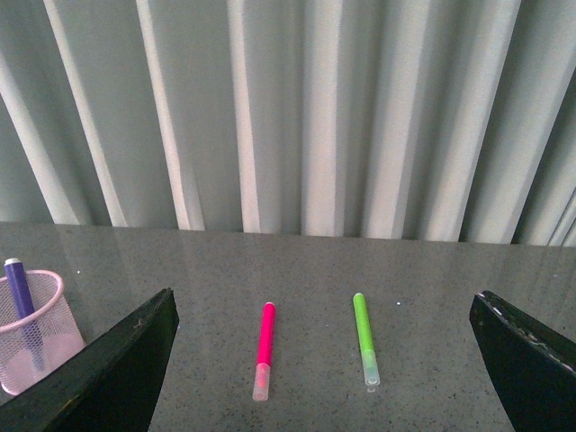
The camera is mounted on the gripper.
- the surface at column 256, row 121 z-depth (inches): 21.3
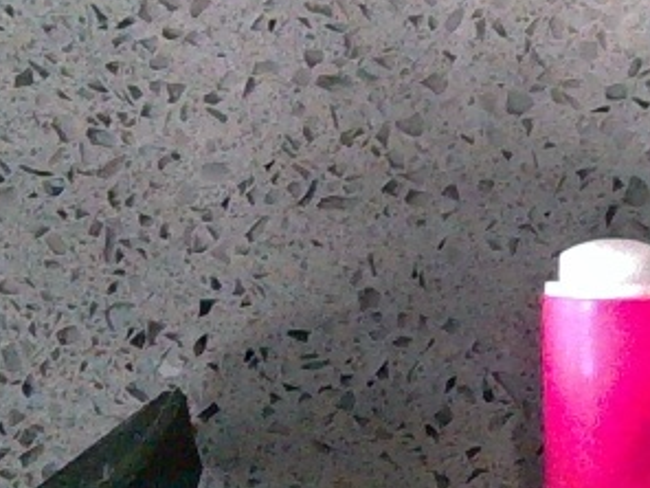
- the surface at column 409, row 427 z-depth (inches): 4.0
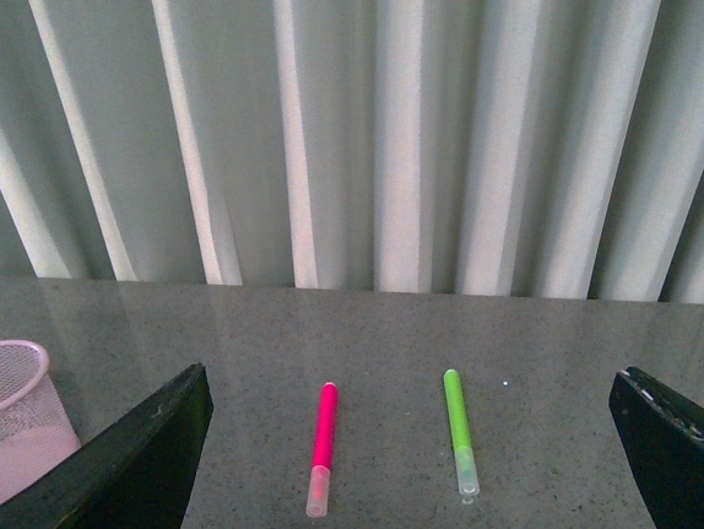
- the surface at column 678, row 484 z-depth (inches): 3.1
